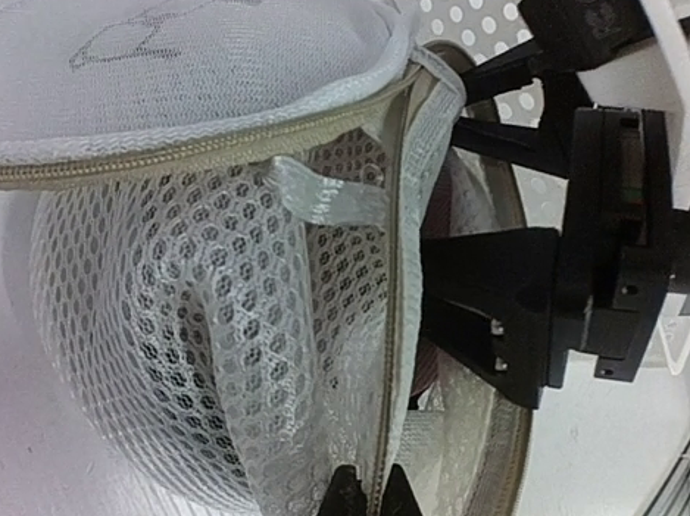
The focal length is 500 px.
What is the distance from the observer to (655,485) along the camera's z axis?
1.252ft

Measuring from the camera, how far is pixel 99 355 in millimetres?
124

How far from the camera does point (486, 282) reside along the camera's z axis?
0.11 m

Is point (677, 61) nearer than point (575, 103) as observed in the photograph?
Yes

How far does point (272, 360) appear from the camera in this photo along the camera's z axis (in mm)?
93

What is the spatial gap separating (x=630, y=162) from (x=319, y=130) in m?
0.08

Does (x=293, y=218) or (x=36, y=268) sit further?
(x=36, y=268)

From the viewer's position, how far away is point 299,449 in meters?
0.10

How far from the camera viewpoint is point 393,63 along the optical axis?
10.4 cm

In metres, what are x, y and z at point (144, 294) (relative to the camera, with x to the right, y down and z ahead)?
(-0.043, 0.008, 0.102)

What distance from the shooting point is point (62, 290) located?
0.435 ft

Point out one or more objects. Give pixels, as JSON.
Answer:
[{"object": "white mesh laundry bag", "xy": [165, 252]}]

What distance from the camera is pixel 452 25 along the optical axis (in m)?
0.25

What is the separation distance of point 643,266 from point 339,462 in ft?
0.25

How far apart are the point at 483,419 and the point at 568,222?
7.6cm

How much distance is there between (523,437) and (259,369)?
0.311 feet

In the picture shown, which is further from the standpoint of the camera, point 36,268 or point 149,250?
point 36,268

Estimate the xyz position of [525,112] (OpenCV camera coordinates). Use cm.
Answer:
(8.4, -6.7, 21.6)
